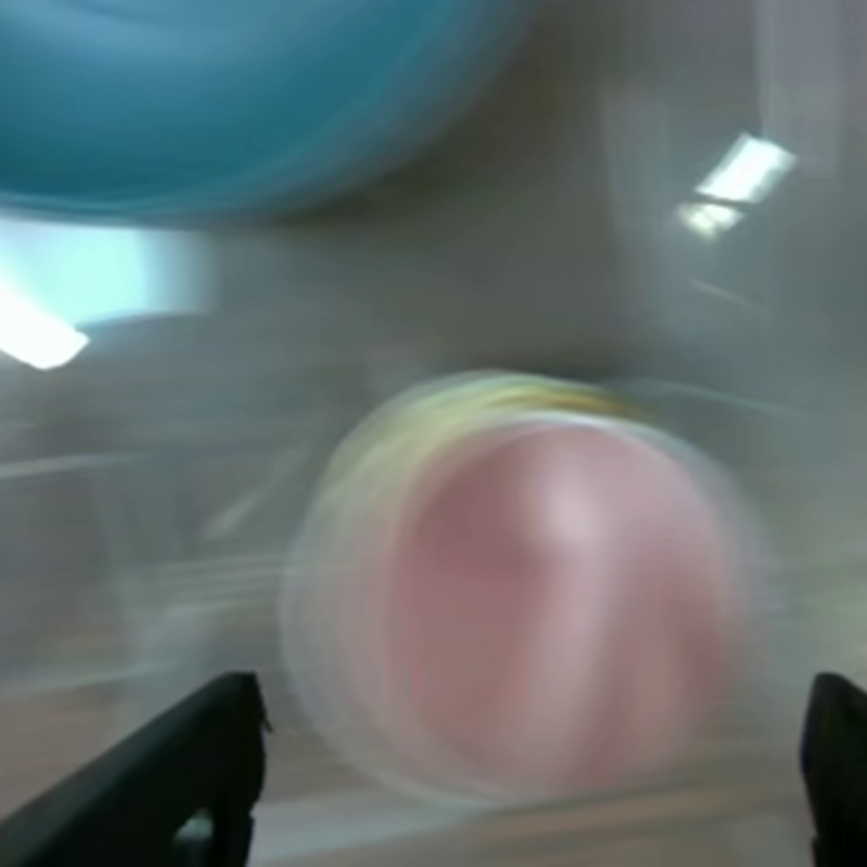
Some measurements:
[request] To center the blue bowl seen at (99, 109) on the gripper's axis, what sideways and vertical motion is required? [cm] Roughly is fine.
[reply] Shift 12 cm left and 6 cm up.
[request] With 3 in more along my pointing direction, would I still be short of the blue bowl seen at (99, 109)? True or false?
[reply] True.
